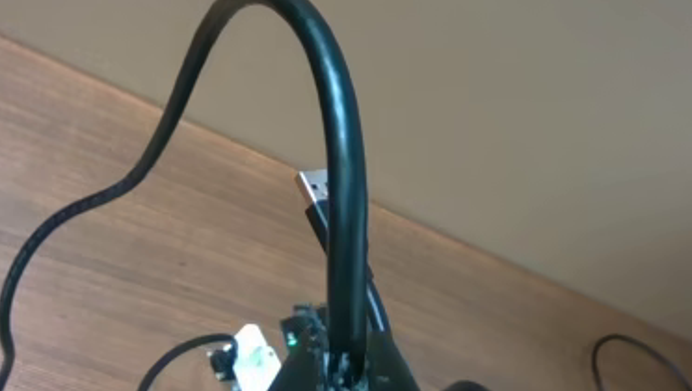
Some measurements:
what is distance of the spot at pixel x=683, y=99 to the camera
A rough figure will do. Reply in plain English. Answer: 66 centimetres.
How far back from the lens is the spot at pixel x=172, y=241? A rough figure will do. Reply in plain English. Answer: Looks like 67 centimetres.
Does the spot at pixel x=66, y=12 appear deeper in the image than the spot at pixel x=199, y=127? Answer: No.
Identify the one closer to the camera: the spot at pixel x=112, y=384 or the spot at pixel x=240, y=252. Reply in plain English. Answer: The spot at pixel x=112, y=384 is nearer the lens.
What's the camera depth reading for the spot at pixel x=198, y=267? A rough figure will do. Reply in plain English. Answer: Maybe 66 centimetres.
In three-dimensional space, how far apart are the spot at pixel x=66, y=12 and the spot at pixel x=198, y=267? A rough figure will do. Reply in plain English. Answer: ~33 centimetres
